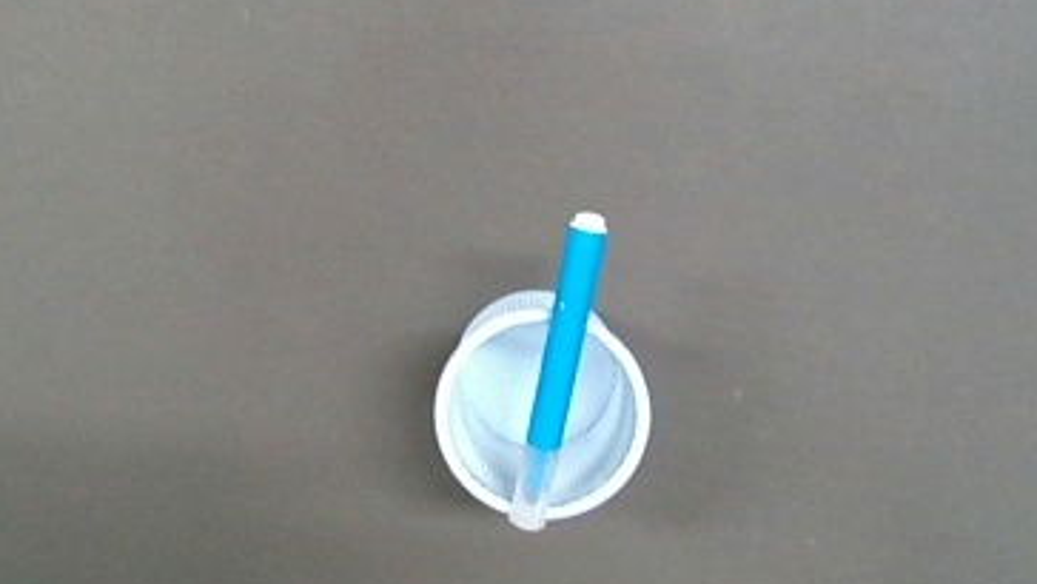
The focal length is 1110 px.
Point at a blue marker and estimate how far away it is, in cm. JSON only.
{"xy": [585, 243], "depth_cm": 43.0}
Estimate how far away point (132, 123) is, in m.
0.559
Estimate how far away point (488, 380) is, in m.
0.550
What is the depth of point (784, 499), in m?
0.563
